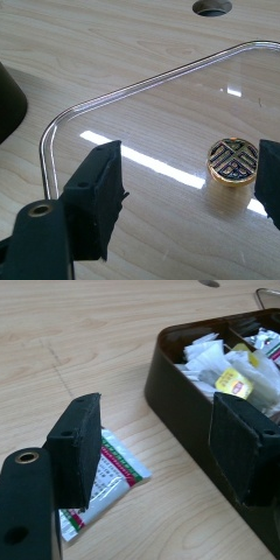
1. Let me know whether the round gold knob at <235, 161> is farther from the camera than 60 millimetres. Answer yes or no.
Yes
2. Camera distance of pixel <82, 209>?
70 millimetres
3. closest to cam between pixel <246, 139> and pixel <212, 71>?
Pixel <246, 139>
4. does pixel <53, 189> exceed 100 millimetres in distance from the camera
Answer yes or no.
Yes
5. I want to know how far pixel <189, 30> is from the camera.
288 millimetres
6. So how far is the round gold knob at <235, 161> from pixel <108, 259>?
97 millimetres
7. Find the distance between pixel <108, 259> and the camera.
158 millimetres
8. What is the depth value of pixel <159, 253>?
153 millimetres
